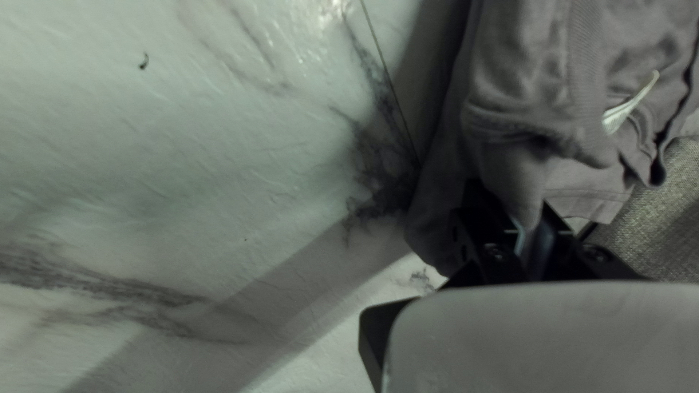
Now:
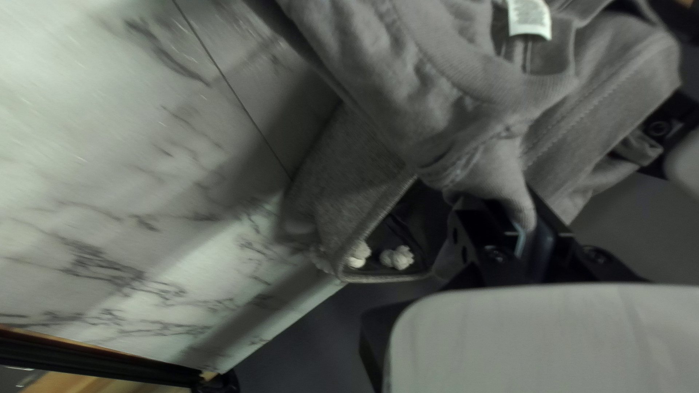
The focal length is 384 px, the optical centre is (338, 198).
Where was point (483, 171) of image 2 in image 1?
moved
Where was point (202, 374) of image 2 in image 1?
out of view
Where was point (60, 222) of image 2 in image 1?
out of view
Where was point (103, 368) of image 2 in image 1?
out of view
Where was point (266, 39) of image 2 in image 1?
hidden
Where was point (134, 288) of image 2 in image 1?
out of view
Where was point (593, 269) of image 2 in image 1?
on the gripper
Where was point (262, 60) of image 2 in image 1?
hidden
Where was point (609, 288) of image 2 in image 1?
on the gripper
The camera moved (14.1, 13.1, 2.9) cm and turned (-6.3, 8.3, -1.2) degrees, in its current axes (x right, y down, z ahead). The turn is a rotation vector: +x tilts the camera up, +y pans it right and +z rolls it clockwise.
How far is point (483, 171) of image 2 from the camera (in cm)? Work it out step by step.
Match in image 1: it moved, so can't triangulate
Depth ~ 13.1 cm
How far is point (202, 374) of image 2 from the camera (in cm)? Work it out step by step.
Match in image 1: out of view, so can't triangulate
Depth ~ 60.7 cm
